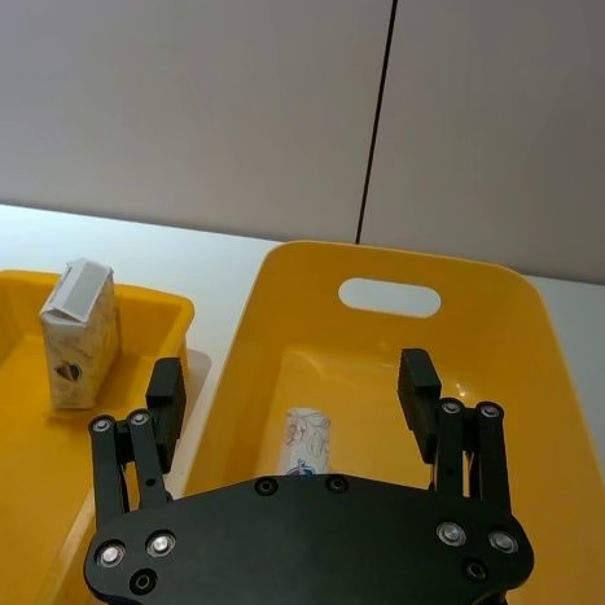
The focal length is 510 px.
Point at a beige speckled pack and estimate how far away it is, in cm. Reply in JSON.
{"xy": [78, 337], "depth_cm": 34.2}
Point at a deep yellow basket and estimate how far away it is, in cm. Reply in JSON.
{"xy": [373, 261], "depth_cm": 40.3}
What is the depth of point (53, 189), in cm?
62.3
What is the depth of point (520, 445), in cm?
35.0
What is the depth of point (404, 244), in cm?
58.3
